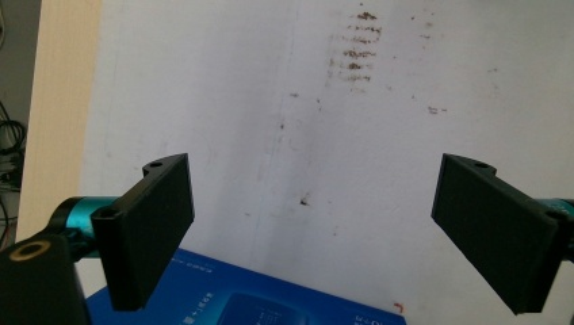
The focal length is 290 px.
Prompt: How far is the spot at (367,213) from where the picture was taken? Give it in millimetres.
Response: 276 millimetres.

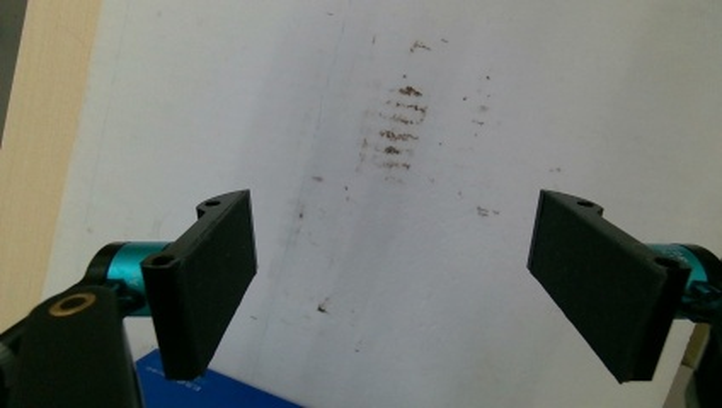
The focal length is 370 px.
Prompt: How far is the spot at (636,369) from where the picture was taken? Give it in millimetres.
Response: 71 millimetres.

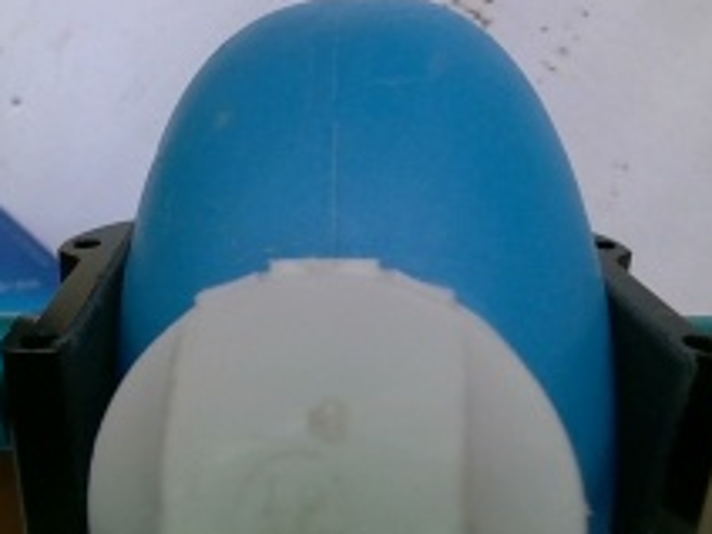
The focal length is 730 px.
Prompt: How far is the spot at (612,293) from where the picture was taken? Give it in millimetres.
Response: 95 millimetres.

